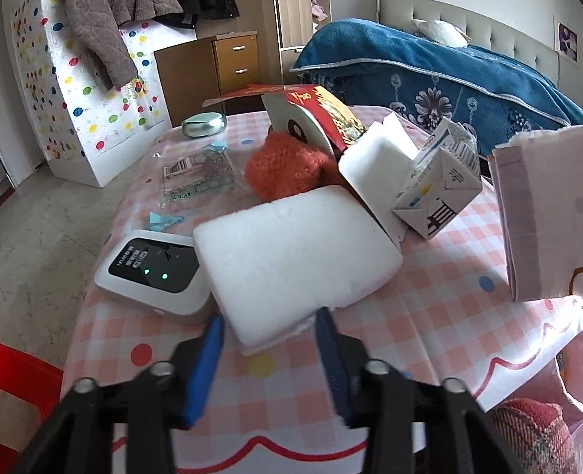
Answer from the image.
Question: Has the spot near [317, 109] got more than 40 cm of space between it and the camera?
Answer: No

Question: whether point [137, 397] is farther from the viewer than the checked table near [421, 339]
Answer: No

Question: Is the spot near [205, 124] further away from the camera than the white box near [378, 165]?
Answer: Yes

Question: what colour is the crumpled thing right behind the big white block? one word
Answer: Red

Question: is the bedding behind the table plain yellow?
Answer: No, it's blue with a floral pattern.

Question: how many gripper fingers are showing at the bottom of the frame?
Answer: Two gripper fingers are showing.

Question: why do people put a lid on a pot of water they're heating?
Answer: The lid keeps heat in, so the water boils sooner.

